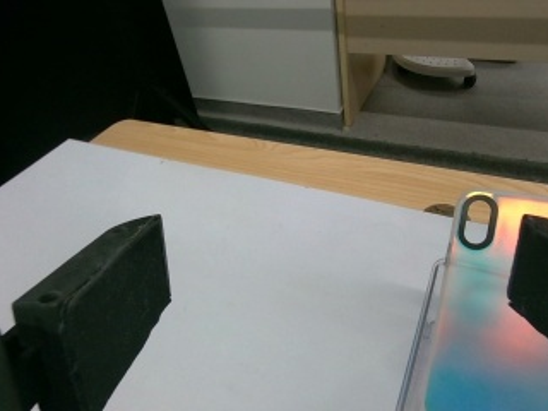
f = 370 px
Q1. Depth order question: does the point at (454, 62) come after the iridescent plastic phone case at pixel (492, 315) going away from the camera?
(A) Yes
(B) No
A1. (A)

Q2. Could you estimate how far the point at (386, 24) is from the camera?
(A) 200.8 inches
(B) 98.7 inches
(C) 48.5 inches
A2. (C)

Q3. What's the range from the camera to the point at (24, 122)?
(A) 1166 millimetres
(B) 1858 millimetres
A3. (A)

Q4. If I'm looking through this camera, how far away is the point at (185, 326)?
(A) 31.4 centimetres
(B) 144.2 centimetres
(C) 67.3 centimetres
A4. (A)

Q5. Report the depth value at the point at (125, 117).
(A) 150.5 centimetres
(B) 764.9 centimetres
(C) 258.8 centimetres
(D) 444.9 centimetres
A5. (A)

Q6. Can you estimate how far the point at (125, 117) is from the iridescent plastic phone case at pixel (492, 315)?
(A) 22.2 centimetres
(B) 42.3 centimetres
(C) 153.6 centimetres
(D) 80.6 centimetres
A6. (C)

